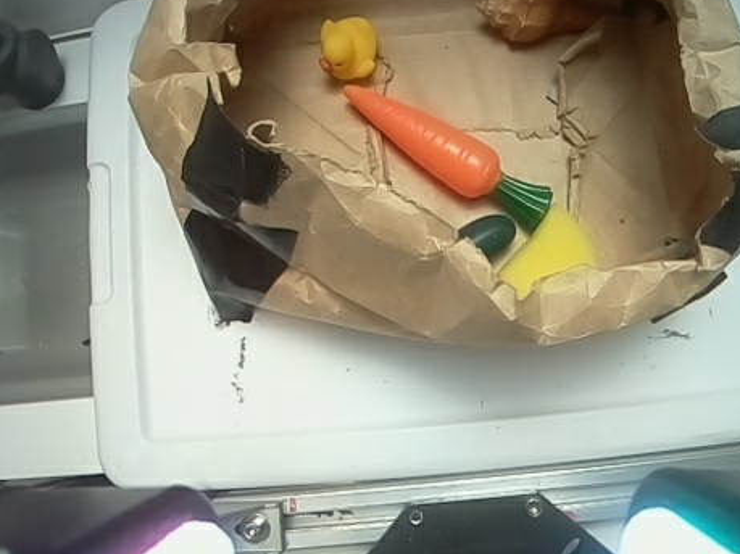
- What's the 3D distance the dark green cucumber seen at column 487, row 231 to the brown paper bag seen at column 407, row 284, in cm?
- 9.0cm
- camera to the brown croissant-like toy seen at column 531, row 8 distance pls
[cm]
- 27.7cm
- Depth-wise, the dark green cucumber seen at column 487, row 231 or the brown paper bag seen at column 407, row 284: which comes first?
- The brown paper bag
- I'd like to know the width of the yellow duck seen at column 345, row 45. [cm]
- 3.1cm
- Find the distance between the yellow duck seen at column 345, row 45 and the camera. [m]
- 0.281m
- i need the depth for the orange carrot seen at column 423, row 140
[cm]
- 28.0cm
